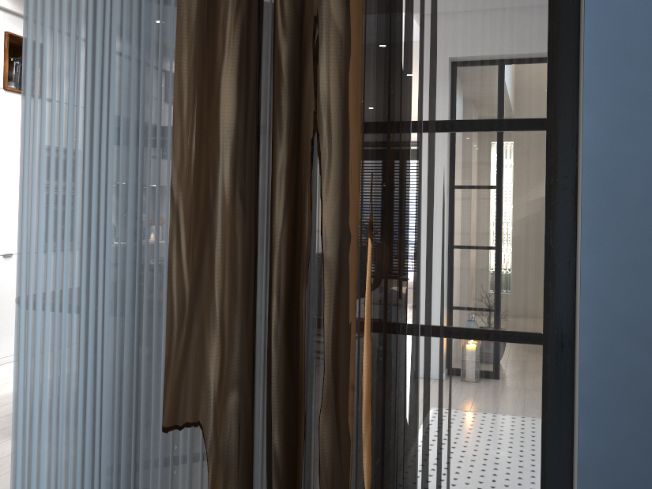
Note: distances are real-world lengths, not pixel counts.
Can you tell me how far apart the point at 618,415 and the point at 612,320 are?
233mm

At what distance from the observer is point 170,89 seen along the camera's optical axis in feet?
5.45

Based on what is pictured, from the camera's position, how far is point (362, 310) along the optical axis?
5.05 feet

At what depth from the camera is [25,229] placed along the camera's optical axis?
5.92ft

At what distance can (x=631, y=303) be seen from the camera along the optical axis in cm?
175

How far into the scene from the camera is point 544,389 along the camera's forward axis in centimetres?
170

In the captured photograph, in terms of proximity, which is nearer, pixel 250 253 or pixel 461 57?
pixel 250 253

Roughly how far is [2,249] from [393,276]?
5344 millimetres

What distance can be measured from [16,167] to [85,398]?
194 inches

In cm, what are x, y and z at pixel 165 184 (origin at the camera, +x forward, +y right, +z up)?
(170, -39, 15)

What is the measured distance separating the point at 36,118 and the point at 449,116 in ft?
3.48

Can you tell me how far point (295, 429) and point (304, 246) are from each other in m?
0.40

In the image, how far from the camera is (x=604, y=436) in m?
1.79

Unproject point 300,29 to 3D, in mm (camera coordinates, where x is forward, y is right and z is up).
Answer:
(1538, -56, 480)

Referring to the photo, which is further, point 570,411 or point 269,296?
point 570,411

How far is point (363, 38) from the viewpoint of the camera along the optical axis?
1.54m

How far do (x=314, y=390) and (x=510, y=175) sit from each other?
27.3 inches

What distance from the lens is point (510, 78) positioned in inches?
66.8

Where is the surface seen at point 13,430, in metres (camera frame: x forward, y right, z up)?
(1.83, -0.81, -0.48)

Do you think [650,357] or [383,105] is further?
[650,357]

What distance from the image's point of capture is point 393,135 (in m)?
1.51
